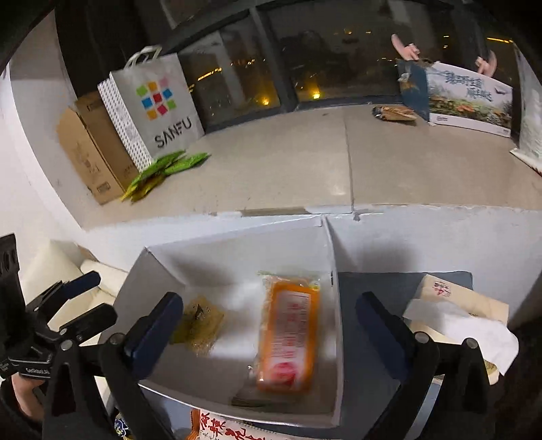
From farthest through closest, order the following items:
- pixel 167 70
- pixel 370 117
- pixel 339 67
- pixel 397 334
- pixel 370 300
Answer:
1. pixel 167 70
2. pixel 339 67
3. pixel 370 117
4. pixel 370 300
5. pixel 397 334

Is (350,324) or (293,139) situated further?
(293,139)

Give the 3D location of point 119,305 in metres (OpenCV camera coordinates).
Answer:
(-0.212, 0.102, 0.230)

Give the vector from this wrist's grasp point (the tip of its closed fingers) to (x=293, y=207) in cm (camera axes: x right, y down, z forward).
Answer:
(3.0, -6.7, 11.2)

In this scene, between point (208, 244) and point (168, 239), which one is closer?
point (208, 244)

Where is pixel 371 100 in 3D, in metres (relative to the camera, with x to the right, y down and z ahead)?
(0.335, -0.429, 0.503)

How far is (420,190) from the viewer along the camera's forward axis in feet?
0.633

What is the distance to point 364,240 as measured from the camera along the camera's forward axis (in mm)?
237

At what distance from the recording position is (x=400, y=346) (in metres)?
0.061

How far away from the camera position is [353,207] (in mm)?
214

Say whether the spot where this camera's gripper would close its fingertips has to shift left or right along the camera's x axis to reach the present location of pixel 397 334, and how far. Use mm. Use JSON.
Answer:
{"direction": "right", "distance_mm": 53}

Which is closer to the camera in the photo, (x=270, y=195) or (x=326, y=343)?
(x=326, y=343)

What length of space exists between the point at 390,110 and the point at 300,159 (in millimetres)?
262

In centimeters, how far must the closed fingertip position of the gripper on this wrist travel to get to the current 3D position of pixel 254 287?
19.8

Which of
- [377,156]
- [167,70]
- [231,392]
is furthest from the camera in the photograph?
[167,70]

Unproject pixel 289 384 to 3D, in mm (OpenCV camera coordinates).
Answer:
(23, 156, 175)

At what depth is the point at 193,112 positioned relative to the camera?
0.697 metres

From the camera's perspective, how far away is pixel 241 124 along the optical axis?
691mm

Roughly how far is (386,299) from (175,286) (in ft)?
1.153

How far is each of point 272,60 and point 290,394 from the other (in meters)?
0.813

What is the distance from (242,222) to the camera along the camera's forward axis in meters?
0.270

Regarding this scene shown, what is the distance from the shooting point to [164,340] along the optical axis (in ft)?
0.262

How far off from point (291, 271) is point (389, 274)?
0.148 meters

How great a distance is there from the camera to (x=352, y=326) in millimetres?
235

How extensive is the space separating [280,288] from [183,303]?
0.198 metres

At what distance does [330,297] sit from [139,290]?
0.286 metres

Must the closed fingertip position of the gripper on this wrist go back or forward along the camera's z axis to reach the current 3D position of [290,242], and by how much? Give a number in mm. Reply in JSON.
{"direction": "forward", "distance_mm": 125}
